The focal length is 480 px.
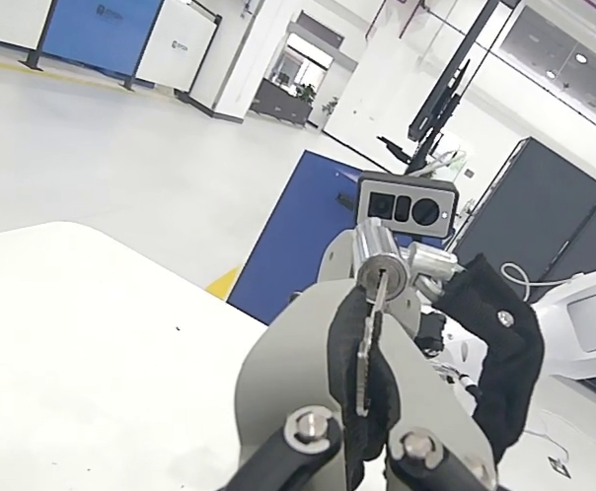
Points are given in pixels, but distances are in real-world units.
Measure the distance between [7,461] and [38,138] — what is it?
2.890 metres

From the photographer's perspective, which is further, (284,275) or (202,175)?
(202,175)

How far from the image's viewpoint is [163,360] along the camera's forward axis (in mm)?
531

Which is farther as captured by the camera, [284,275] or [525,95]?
[525,95]

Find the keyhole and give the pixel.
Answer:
(375, 276)

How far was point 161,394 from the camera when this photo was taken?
1.561 ft

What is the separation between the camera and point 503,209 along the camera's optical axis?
13.230 feet

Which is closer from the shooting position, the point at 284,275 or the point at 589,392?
the point at 284,275

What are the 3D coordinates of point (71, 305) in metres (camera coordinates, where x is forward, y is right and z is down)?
(0.551, -0.250, 0.067)

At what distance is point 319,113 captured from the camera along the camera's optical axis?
8.040 meters

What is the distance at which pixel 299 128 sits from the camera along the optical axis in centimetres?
805.6

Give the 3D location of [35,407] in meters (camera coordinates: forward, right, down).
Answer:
(0.393, -0.214, 0.131)

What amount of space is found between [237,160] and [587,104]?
5.633 meters

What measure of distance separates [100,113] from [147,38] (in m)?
1.777

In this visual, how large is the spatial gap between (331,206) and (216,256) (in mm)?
1533

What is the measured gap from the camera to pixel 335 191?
47.65 inches

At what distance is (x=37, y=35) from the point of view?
4.119m

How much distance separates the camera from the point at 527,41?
7.234 m
